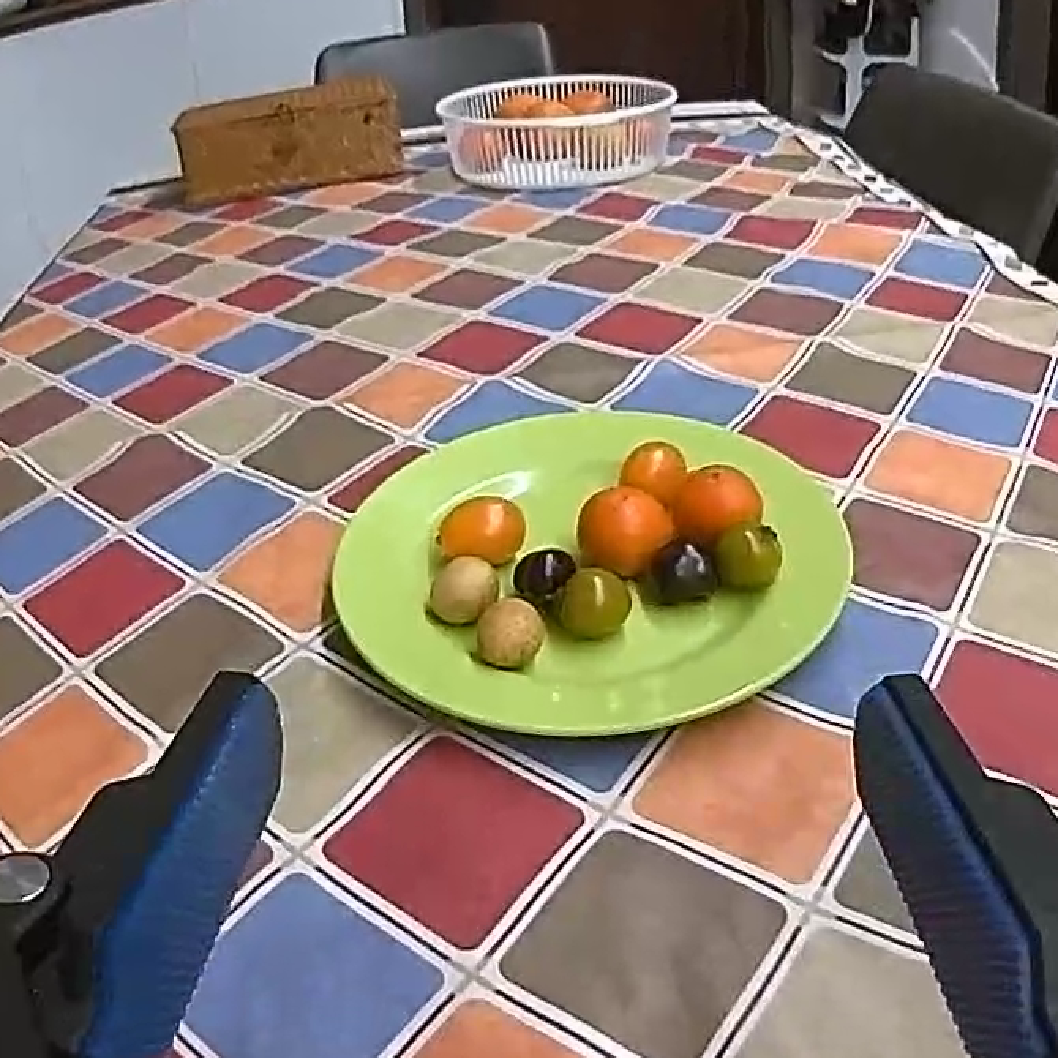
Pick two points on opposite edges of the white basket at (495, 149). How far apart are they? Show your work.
Real size ~ 23.1 cm
Edges: (445, 136), (669, 127)
Apparent size = sqrt((669 - 445)**2 + (136 - 127)**2) = 224 px
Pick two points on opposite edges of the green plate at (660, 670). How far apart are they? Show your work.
Real size ~ 21.6 cm
Edges: (332, 574), (851, 574)
Apparent size = 851 - 332 = 519 px
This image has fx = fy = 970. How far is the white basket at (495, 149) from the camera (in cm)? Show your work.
Distance from the camera = focal length * real size / apparent size = 970 * 23.1 / 224 = 100.0 cm
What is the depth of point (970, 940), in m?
0.08
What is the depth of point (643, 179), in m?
0.97
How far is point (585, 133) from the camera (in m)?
0.92
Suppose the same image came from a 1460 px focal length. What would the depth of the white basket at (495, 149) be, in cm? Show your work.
Distance from the camera = focal length * real size / apparent size = 1460 * 23.1 / 224 = 150.6 cm
